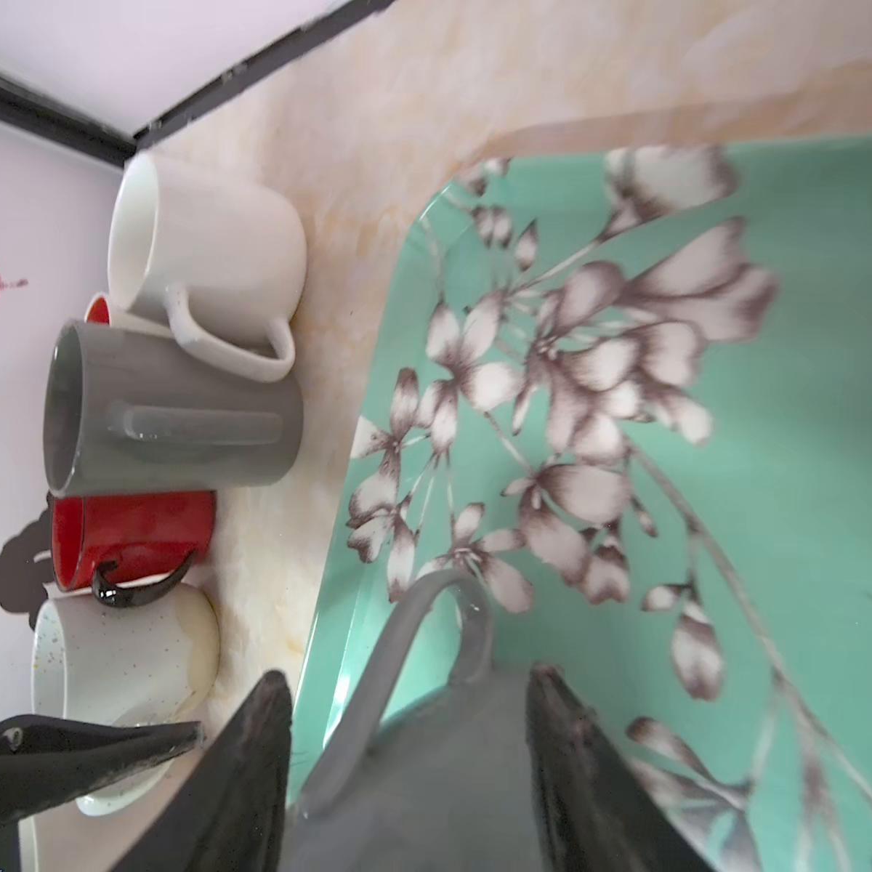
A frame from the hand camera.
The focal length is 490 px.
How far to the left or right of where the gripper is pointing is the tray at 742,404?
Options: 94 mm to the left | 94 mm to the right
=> 94 mm to the right
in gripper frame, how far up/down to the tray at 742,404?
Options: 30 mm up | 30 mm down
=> 30 mm up
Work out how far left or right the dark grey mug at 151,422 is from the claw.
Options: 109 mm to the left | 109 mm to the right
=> 109 mm to the left
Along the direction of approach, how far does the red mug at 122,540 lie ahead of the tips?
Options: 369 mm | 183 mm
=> 183 mm
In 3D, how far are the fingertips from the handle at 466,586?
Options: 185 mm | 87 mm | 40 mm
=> 87 mm
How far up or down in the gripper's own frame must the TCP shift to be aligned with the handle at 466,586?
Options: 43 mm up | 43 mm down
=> 43 mm down
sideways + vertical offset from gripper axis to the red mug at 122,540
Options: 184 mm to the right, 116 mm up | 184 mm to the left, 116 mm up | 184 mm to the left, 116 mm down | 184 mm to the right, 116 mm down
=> 184 mm to the left, 116 mm down
